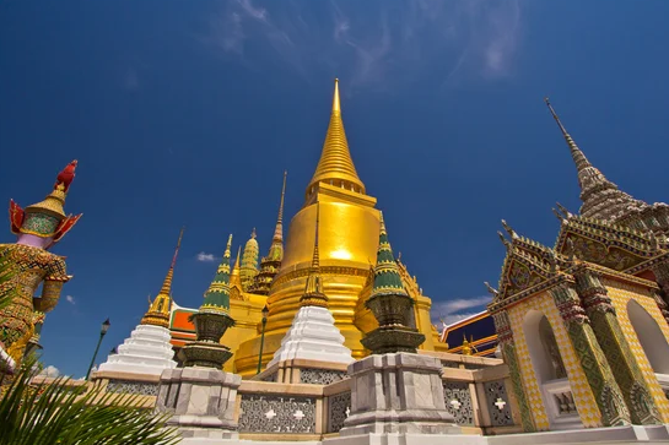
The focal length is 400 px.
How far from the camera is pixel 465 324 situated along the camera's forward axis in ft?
76.0

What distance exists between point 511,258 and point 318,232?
40.7 ft

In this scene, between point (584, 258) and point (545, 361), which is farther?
point (584, 258)

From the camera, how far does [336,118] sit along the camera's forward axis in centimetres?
3092

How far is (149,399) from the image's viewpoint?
680 cm

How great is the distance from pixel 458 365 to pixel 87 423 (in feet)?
32.0

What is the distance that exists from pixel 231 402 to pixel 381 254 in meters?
3.03

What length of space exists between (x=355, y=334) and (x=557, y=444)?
32.3 feet

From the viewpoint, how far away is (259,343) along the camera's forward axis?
15007 millimetres

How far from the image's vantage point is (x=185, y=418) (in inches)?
201

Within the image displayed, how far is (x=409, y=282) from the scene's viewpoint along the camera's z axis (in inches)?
652

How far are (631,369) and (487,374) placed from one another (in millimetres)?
1987

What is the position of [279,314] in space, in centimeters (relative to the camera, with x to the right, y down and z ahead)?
(-222, 372, 1640)

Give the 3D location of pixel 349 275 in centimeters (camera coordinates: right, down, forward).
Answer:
(65, 230, 1760)

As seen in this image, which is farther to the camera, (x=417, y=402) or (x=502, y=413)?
(x=502, y=413)

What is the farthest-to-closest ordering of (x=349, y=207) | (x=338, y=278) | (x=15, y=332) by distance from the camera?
(x=349, y=207), (x=338, y=278), (x=15, y=332)

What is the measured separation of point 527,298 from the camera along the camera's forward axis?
7.35 metres

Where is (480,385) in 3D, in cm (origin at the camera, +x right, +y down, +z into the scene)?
(233, 260, 640)

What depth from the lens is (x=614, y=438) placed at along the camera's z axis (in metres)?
4.51

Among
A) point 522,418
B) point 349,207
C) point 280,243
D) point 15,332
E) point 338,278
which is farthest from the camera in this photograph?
point 280,243

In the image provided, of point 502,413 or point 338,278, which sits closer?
point 502,413

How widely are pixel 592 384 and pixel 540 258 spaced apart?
7.98 feet

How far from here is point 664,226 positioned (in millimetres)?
9277
